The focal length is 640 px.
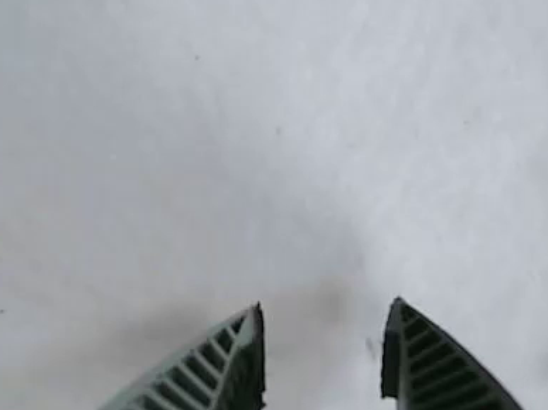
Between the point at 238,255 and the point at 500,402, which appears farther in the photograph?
the point at 238,255

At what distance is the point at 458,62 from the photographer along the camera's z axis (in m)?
0.137

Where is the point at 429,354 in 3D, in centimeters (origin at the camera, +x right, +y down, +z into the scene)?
(2.4, 2.3, 9.7)

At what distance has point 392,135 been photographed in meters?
0.137

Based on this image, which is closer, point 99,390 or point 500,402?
point 500,402

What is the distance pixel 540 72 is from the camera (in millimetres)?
137

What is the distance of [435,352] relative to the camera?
0.098 m

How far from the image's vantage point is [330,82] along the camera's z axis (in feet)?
0.450

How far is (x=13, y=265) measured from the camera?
13.7 cm

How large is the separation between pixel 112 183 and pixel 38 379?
4.4 centimetres

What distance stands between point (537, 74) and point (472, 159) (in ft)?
0.076

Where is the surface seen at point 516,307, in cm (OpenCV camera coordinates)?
(5.2, 2.2, 13.5)

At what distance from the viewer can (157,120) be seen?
0.138m

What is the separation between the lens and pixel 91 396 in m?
0.136

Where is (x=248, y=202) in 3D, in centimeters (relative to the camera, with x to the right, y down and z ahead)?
(-0.5, 0.0, 13.7)

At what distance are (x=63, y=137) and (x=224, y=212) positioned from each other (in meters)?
0.038

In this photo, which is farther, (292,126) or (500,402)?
(292,126)

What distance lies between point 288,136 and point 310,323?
0.040 m

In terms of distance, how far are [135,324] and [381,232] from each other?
2.20 inches

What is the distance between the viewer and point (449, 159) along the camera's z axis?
136mm

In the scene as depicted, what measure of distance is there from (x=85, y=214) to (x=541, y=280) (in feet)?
0.323
